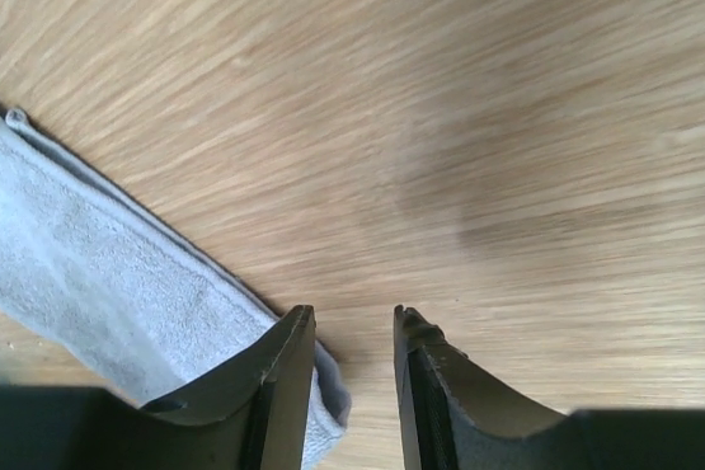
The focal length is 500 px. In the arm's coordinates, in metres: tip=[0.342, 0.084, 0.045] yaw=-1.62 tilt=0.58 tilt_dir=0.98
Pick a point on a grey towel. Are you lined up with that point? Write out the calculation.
Grey towel: at (67, 255)
Where the gripper would land: (400, 260)
Error right in the picture ≈ -0.194 m
Error up in the picture ≈ -0.055 m
Picture right, in the arm's axes = (cos(yaw), sin(yaw)) = (cos(-1.62), sin(-1.62)) = (-0.049, -0.999)
Picture up, in the arm's axes = (-sin(yaw), cos(yaw)) = (0.999, -0.049)
Move = error right × picture right + error up × picture up = -0.194 × (-0.049, -0.999) + (-0.055) × (0.999, -0.049) = (-0.045, 0.197) m
Target = tip + move = (0.342, 0.084) + (-0.045, 0.197) = (0.297, 0.281) m
Distance to move = √((-0.045)² + 0.197²) = 0.202 m
Lined up (within 0.02 m)? 0.202 ≥ 0.02, so no
